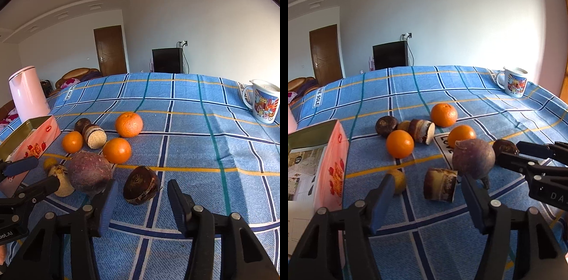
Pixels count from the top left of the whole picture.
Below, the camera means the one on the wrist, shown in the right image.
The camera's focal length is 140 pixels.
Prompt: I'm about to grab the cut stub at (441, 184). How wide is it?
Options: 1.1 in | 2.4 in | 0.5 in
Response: 1.1 in

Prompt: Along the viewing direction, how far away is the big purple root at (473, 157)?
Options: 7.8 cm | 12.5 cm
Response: 12.5 cm

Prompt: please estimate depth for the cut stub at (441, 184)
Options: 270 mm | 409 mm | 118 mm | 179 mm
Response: 118 mm

